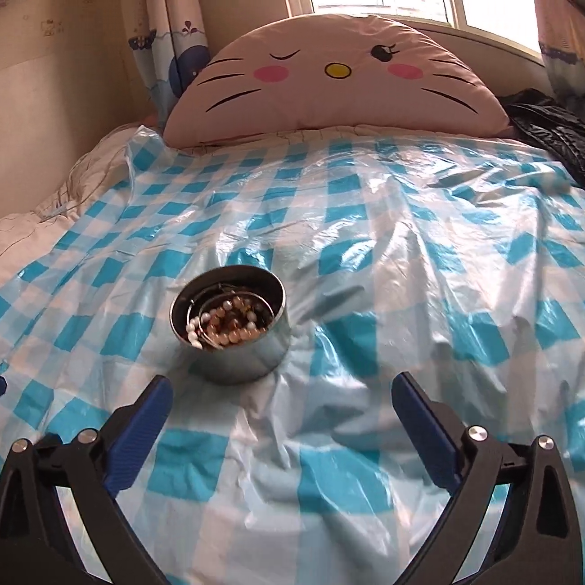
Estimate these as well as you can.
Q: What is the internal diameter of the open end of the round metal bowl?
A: 3.6 inches
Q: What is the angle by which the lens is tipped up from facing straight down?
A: 46 degrees
